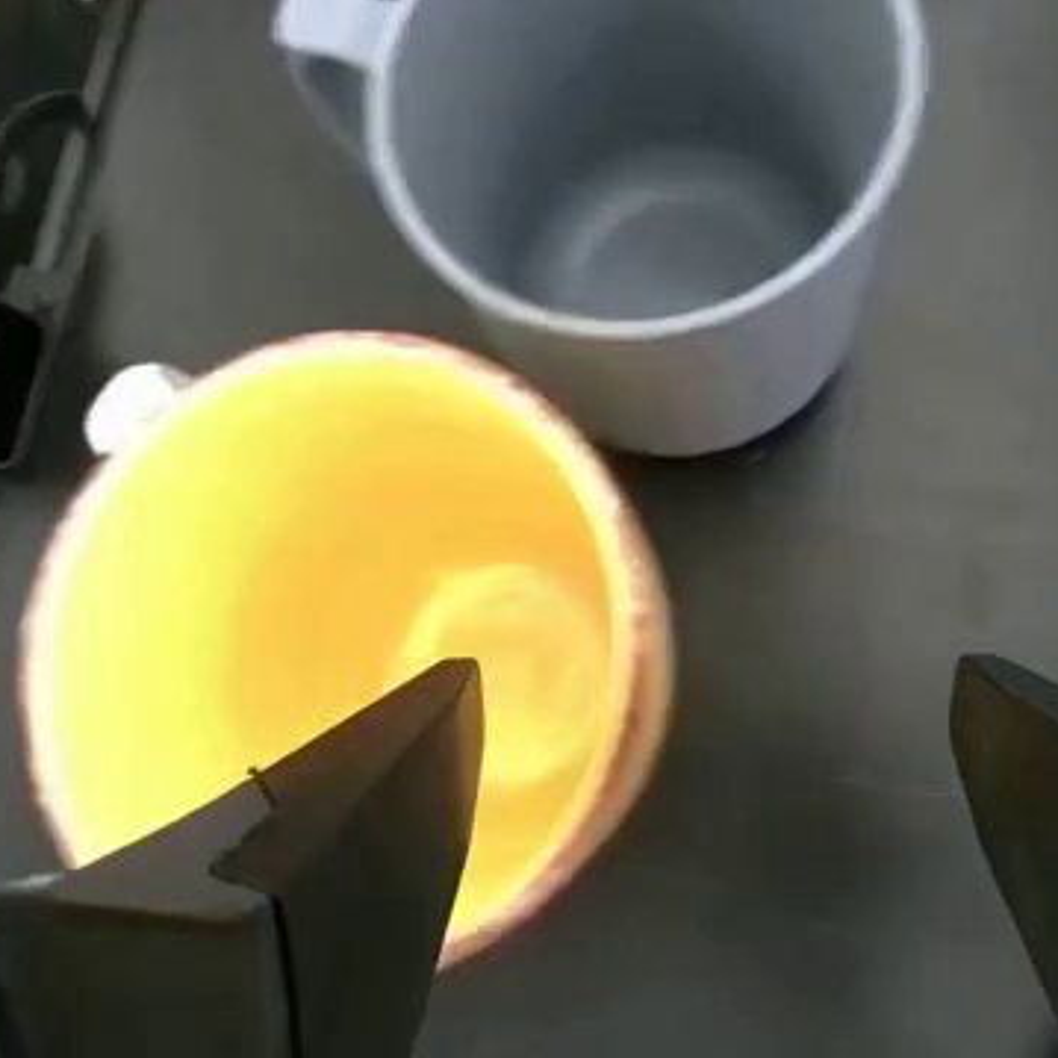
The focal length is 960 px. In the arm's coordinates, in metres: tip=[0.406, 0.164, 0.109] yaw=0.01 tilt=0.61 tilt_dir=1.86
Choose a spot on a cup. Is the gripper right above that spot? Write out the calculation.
Cup: pixel (635, 148)
Spot straight below the gripper: (764, 721)
Offset right in the picture: about -0.028 m
Offset up in the picture: about 0.137 m
Picture right, in the arm's axes = (cos(yaw), sin(yaw)) = (cos(0.01), sin(0.01)) = (1.000, 0.010)
Picture up, in the arm's axes = (-sin(yaw), cos(yaw)) = (-0.010, 1.000)
Move = offset right * picture right + offset up * picture up = -0.028 * (1.000, 0.010) + 0.137 * (-0.010, 1.000) = (-0.029, 0.137) m
Goal = tip + move = (0.406, 0.164) + (-0.029, 0.137) = (0.377, 0.301) m
Length of the move = sqrt((-0.029)^2 + 0.137^2) = 0.140 m
Lined up (within 0.02 m)? 0.140 >= 0.02, so no
